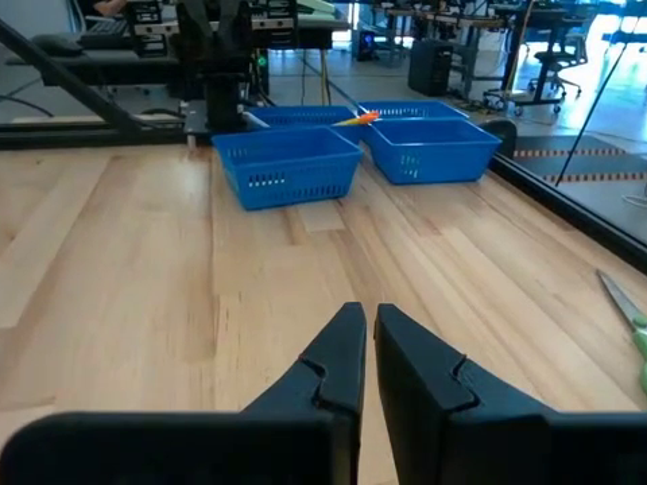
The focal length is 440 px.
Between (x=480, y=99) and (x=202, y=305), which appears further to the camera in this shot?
(x=480, y=99)

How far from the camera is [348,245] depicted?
425 mm

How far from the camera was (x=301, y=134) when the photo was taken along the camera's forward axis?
0.563 metres

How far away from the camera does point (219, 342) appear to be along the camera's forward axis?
30.5 cm

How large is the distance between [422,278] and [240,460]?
35.7 centimetres

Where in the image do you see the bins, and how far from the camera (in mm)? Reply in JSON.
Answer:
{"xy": [289, 170], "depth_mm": 469}

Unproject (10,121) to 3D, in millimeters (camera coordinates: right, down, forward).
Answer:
(-492, -190, 691)

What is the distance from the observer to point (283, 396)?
0.204ft

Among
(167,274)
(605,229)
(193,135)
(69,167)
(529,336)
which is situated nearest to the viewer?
(529,336)

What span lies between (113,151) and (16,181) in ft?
0.445

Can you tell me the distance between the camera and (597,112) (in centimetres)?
422.9

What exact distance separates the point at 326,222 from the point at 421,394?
396mm

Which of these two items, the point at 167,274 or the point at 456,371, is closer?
the point at 456,371

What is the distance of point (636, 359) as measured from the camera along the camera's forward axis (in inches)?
11.91

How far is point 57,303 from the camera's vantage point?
1.103 ft

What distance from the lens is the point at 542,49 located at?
4601 millimetres

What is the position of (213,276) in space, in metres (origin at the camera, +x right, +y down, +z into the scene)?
(-0.093, 0.029, 0.373)

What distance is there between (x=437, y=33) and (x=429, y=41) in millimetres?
527
